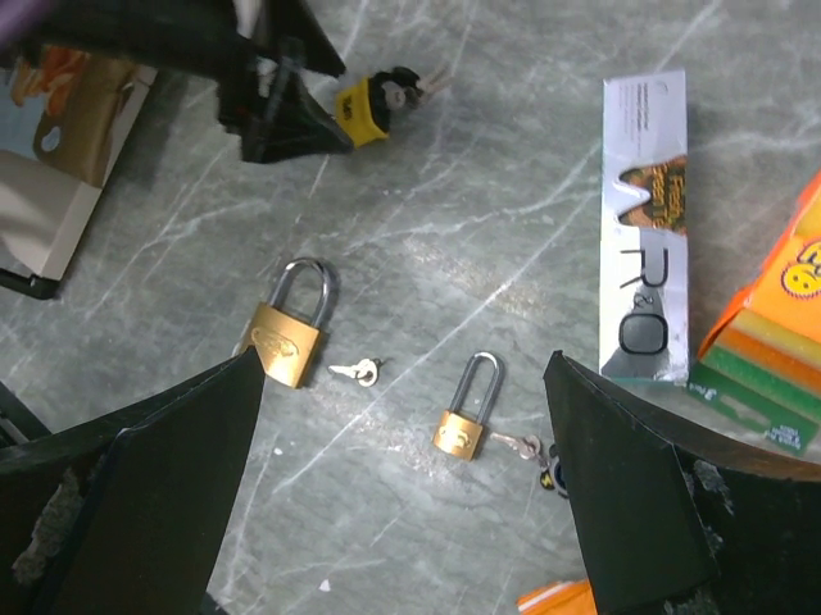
With respect to the gripper tips, the lateral displacement of the brass padlock at <457, 434> is 30 millimetres right.
Projected onto the approach axis, the distance from the fingertips to the brass padlock at <457, 434> comes to 70 millimetres.
